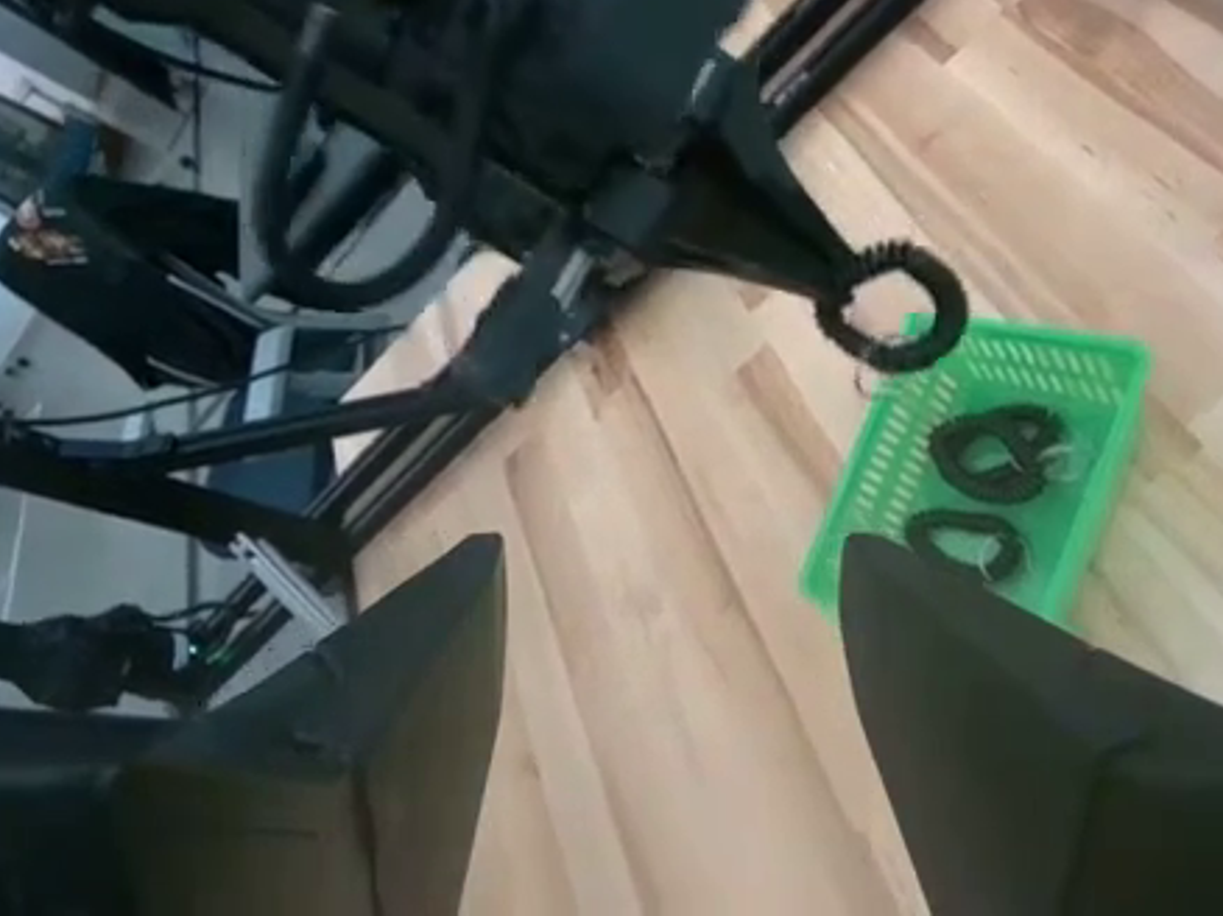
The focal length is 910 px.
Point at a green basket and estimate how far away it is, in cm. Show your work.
Location: (1079, 372)
Edge pixels: (860, 432), (1103, 523)
Span in the image = √((1103 − 860)² + (523 − 432)²) = 259 px
True span ≈ 11.4 cm
Depth = focal length × true span ÷ span in the image = 910 × 11.4 ÷ 259 = 40.1 cm
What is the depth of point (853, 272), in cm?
29.2
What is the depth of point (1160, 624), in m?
0.382
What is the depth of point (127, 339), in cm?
188.9
